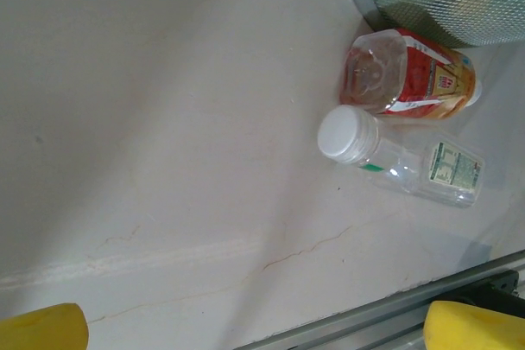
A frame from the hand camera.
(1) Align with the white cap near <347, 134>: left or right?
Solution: Right
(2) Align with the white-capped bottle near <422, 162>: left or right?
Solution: Right
